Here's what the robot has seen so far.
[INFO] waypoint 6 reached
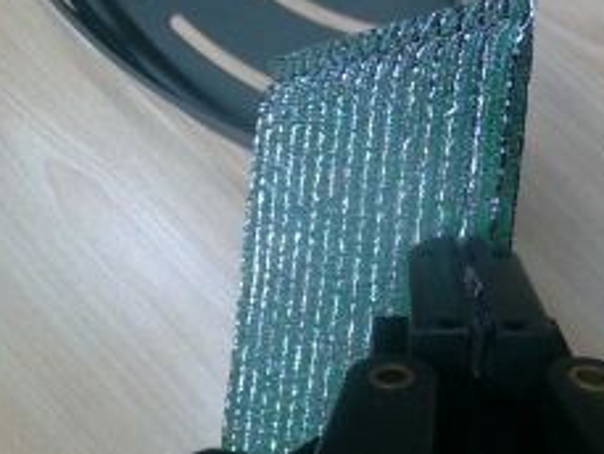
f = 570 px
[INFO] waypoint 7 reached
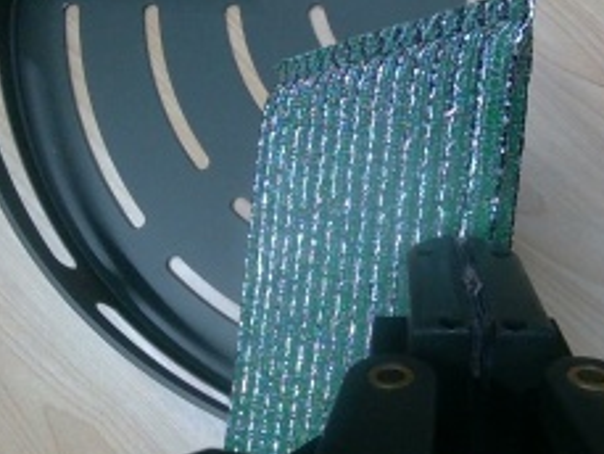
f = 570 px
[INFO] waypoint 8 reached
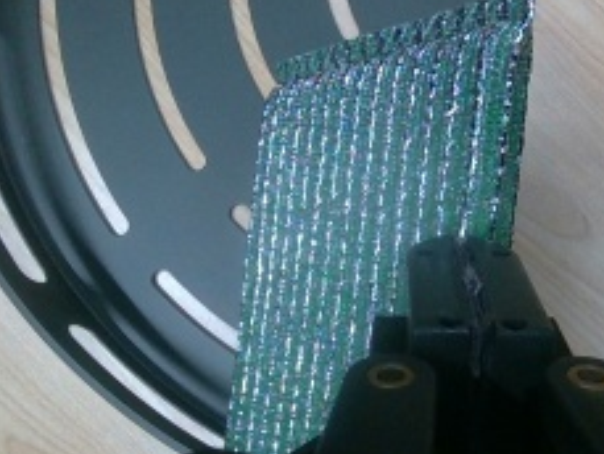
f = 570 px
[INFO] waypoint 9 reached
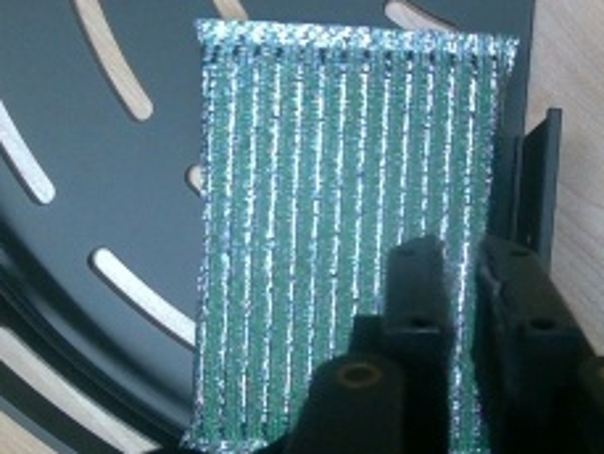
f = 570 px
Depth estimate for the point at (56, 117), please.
roughly 7.7 in

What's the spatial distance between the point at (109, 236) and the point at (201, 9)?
roughly 3.0 in

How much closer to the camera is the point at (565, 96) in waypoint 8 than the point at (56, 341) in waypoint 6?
2.6 in

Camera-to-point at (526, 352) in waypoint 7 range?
roughly 2.9 in

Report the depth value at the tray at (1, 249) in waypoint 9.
roughly 7.7 in

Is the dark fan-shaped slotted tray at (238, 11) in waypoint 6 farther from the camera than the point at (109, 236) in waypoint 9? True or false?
true

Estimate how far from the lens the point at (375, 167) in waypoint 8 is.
roughly 6.1 in

